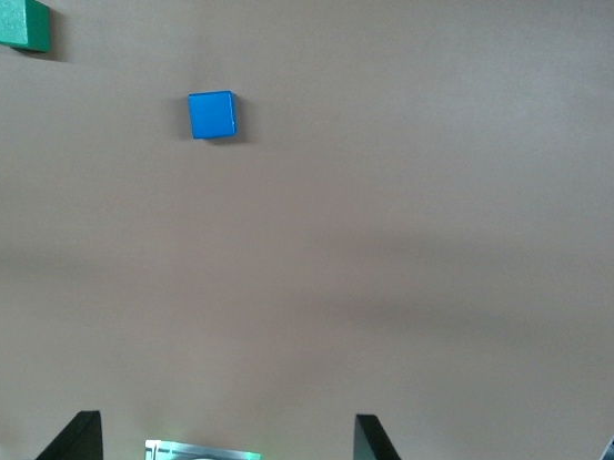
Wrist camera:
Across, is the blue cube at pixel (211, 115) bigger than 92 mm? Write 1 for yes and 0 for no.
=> 0
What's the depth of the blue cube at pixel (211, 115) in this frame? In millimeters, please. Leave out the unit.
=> 486
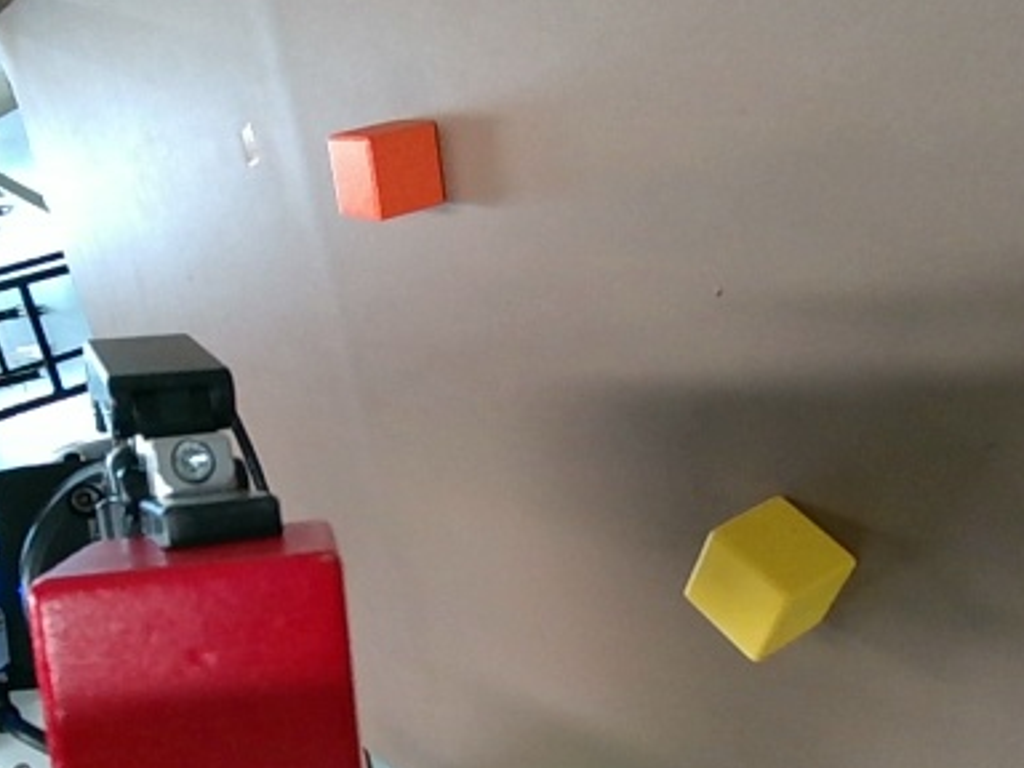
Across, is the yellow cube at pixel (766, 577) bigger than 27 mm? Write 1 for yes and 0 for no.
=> 1
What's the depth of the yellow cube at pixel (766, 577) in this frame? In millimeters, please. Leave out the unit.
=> 448
